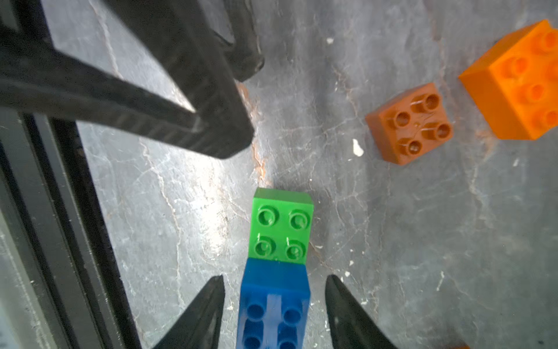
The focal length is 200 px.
- The orange oblong studded plastic brick near (409, 125) — left of the gripper or not? Write 1 for yes and 0 for no.
= 0
- How far are the tips of the gripper jaws from the blue brick near (276, 287)? (Unit: centimetres) Leave out the unit.
= 0.9
